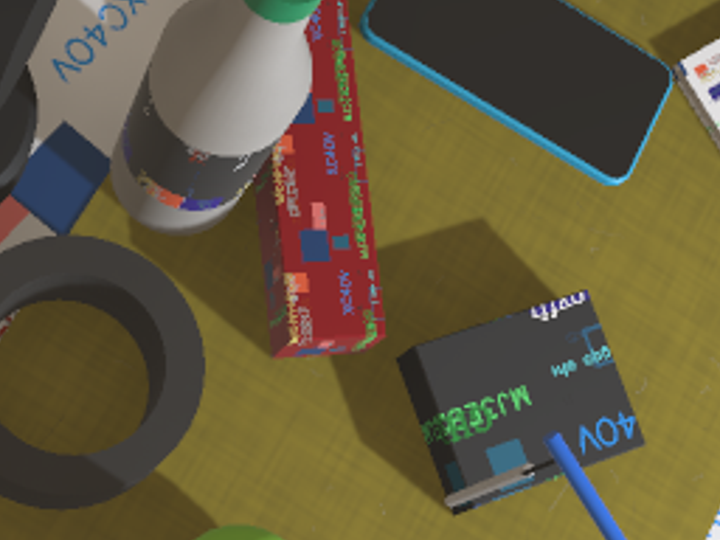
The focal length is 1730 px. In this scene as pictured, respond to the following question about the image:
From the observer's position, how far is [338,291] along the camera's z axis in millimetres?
760

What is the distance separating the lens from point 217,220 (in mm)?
786

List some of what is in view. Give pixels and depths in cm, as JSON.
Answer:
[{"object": "phone", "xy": [516, 52], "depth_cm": 84.7}]

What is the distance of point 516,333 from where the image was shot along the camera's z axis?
2.579 feet

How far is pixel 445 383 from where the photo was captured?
2.529 ft
